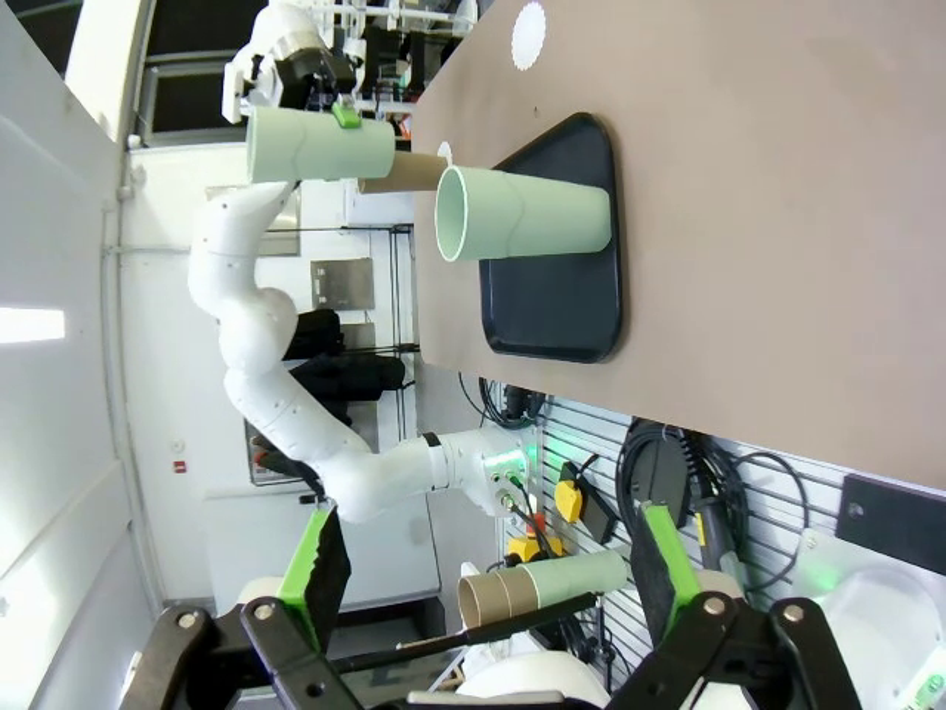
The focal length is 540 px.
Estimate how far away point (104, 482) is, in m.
2.994
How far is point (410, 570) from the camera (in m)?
4.633
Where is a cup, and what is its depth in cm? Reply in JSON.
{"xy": [494, 213], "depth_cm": 44.1}
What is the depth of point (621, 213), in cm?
48.4
